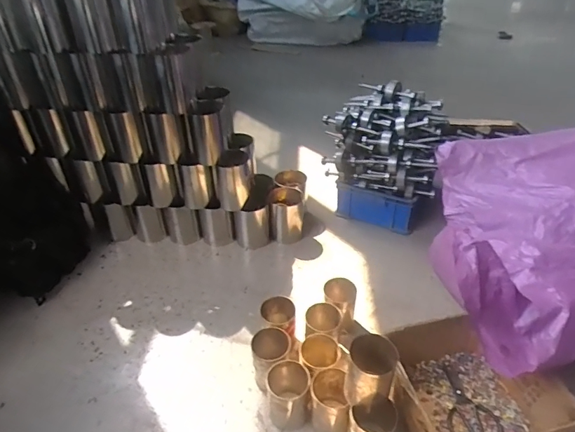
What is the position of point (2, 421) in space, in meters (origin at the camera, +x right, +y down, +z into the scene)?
(-0.618, 0.444, 0.890)

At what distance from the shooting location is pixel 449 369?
99.9 cm

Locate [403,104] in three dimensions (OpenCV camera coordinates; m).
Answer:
(0.372, -0.356, 1.317)

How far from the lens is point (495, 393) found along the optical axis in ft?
3.081

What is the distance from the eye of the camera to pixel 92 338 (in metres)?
1.083

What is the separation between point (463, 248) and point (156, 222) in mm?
949

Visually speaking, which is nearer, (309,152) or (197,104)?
(197,104)

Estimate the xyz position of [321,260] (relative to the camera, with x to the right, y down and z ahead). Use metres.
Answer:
(0.112, 0.146, 1.351)

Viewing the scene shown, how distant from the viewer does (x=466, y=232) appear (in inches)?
36.50

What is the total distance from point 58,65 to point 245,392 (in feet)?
3.171

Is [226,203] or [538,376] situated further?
[226,203]

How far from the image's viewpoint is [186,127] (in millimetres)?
1173

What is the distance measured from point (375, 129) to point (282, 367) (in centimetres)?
82.8

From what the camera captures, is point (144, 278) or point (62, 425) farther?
point (144, 278)

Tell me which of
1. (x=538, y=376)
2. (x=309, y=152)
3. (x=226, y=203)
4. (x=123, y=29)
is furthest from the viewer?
(x=309, y=152)

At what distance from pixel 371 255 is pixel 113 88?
927 millimetres

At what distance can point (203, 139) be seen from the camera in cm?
119.4

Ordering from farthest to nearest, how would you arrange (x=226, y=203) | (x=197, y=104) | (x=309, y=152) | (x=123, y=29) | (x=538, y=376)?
1. (x=309, y=152)
2. (x=226, y=203)
3. (x=197, y=104)
4. (x=123, y=29)
5. (x=538, y=376)

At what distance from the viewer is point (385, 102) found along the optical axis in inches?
54.78

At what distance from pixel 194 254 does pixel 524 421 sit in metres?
0.978

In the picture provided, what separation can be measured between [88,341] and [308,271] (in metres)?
0.646

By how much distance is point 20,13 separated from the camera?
3.329 feet

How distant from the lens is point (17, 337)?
3.563 feet
